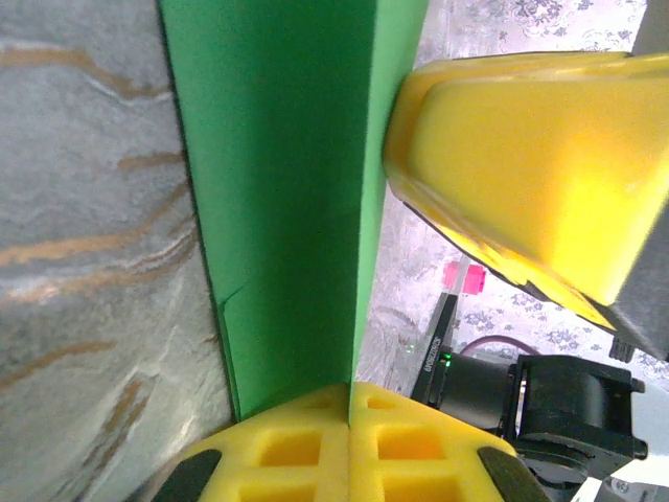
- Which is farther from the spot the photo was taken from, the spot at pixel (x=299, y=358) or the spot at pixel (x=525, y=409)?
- The spot at pixel (x=525, y=409).
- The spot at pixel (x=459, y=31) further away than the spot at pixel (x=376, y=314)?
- Yes.
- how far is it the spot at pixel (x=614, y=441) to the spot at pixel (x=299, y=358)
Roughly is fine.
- About 12 inches.
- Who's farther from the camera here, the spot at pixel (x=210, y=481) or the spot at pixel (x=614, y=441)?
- The spot at pixel (x=614, y=441).
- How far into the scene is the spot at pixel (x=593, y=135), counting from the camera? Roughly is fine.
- About 2 inches.
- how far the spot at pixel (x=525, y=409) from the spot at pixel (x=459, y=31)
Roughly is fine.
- About 11 inches.
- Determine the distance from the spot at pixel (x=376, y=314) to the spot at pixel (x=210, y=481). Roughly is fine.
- About 4 inches.
